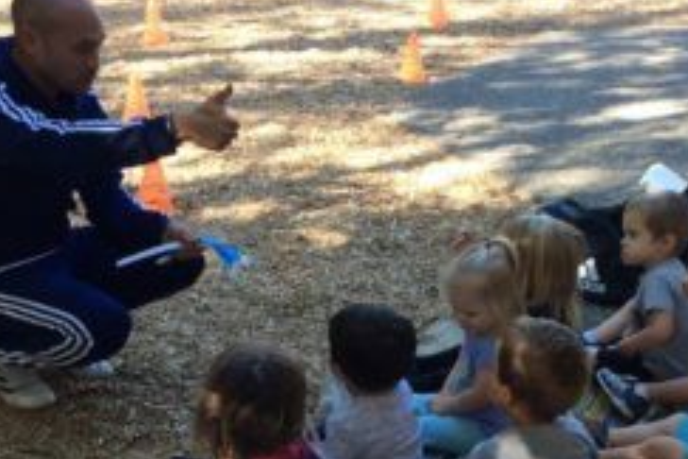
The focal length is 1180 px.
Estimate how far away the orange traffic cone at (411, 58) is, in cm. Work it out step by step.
Edge pixels: (410, 32), (417, 84)
True size ≈ 37.4 cm
Size in pixels = sqrt((417 - 410)^2 + (84 - 32)^2) = 52 px
Distance from the camera = focal length * true size / size in pixels = 1180 * 37.4 / 52 = 848.7 cm
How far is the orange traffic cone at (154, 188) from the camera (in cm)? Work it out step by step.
Edge pixels: (151, 163), (167, 216)
True size ≈ 27.7 cm
Size in pixels = sqrt((167 - 151)^2 + (216 - 163)^2) = 55 px
Distance from the camera = focal length * true size / size in pixels = 1180 * 27.7 / 55 = 594.3 cm
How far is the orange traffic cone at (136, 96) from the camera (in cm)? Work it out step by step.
Edge pixels: (135, 73), (135, 119)
True size ≈ 26.6 cm
Size in pixels = 119 - 73 = 46 px
Distance from the camera = focal length * true size / size in pixels = 1180 * 26.6 / 46 = 682.3 cm
